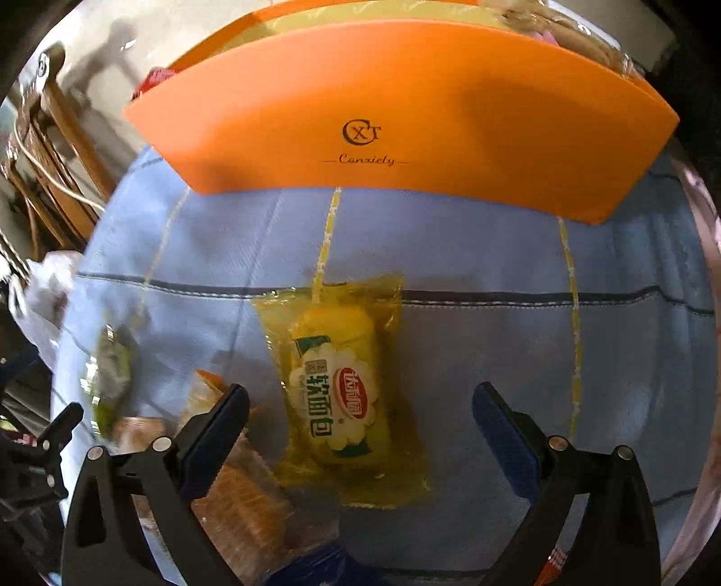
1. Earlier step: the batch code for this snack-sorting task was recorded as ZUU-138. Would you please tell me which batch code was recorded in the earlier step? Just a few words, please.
Batch code ZUU-138
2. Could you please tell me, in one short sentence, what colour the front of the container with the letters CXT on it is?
The front of the container is orange.
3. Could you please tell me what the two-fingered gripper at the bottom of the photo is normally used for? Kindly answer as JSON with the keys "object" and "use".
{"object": "two-fingered gripper", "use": "grasping and picking up objects"}
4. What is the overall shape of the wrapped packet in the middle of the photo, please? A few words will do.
Roughly rectangular
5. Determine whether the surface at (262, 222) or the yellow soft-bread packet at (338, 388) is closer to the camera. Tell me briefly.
The yellow soft-bread packet at (338, 388) is closer to the camera.
